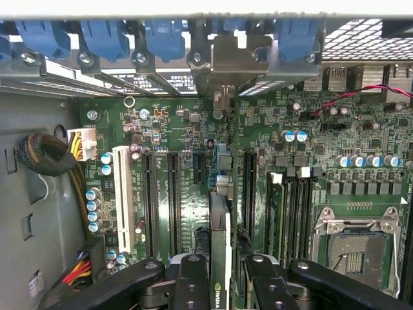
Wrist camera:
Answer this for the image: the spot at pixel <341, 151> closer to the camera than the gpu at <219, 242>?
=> Nope
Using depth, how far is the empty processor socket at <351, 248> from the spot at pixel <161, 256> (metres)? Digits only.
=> 0.165
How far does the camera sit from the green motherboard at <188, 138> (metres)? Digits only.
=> 0.205
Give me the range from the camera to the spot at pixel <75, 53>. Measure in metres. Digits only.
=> 0.090
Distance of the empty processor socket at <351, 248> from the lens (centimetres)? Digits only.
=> 21.8
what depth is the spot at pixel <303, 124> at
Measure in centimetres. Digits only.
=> 20.3
